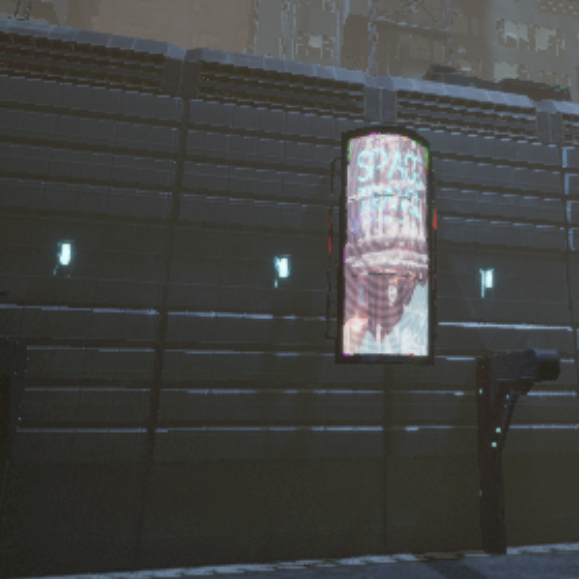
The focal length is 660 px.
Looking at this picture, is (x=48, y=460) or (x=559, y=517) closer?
(x=48, y=460)

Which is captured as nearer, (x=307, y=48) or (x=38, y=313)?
(x=38, y=313)

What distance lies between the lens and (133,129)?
18.5 m

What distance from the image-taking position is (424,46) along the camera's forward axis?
34.8m

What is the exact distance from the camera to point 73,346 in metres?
17.7

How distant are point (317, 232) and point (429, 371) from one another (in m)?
4.99

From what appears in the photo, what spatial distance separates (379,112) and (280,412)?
9337 mm

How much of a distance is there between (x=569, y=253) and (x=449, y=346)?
5270mm

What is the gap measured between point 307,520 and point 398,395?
381cm

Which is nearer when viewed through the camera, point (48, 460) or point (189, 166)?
point (48, 460)

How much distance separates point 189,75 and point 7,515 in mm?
11876

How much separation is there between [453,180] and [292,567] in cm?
1126

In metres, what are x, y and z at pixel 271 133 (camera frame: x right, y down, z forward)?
(-0.45, -4.60, 19.07)

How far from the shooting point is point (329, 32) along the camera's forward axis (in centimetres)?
3554

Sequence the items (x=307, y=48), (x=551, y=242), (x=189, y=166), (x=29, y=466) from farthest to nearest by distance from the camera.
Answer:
(x=307, y=48)
(x=551, y=242)
(x=189, y=166)
(x=29, y=466)

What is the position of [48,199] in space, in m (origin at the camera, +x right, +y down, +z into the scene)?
(-5.98, -2.44, 17.91)

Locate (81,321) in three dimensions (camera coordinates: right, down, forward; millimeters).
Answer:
(-4936, 622, 17598)

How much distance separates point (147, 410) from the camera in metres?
17.5

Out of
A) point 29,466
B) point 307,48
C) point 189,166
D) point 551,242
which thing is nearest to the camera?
point 29,466

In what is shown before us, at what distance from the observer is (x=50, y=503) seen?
1714cm

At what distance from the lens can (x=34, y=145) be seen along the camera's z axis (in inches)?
720

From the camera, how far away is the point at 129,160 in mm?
18346

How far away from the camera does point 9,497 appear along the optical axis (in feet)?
55.9
